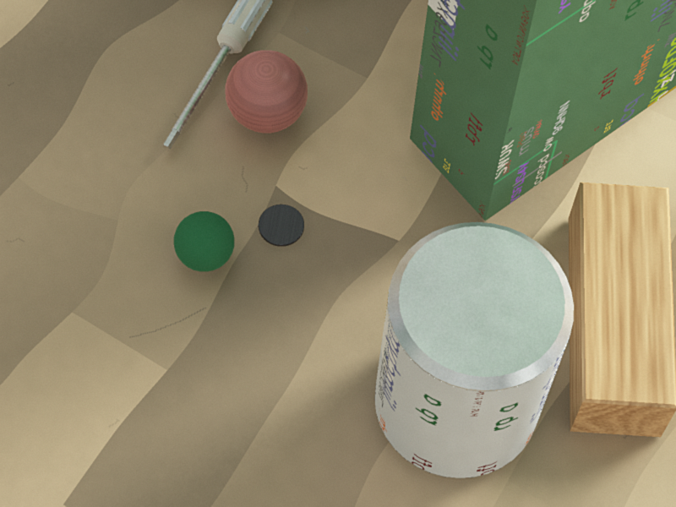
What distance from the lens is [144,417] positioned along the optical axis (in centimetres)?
76.0

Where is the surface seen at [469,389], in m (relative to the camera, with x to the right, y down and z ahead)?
(0.051, 0.053, 0.657)

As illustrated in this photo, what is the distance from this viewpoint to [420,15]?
0.863 meters

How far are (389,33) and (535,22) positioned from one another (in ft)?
0.659

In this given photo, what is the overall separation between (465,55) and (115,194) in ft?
0.625

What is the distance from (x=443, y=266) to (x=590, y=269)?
0.109 metres

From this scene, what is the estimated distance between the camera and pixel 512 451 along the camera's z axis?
738 mm

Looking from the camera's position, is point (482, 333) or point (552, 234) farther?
point (552, 234)

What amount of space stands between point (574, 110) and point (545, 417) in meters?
0.141

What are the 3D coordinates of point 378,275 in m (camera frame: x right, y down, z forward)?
(0.019, 0.011, 0.796)

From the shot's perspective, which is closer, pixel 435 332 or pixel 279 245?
pixel 435 332

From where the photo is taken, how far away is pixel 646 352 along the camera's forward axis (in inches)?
29.17

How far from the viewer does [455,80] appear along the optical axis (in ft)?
2.457

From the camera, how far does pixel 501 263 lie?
67.7 centimetres

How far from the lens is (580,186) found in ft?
2.556

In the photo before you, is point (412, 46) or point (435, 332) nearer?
point (435, 332)

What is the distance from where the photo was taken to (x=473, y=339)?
0.662m
